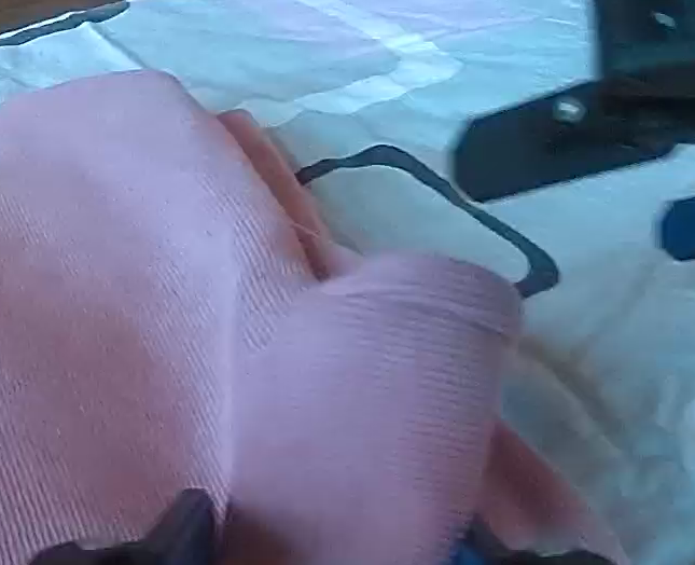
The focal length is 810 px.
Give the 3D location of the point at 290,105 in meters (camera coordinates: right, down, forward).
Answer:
(-0.026, -0.083, 0.369)

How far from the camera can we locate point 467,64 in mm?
419

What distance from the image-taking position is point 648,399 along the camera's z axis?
231mm

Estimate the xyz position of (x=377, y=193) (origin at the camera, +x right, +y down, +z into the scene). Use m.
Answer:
(0.012, -0.035, 0.313)

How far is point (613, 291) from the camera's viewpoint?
0.895ft

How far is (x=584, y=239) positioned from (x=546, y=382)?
3.26 inches

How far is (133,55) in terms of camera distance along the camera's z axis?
16.24 inches

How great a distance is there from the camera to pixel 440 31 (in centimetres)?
45.8

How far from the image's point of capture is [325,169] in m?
0.324

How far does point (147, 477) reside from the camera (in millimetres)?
154

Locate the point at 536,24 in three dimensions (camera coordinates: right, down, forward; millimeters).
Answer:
(120, -164, 482)

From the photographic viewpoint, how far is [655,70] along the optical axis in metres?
0.116

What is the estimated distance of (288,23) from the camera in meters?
0.459
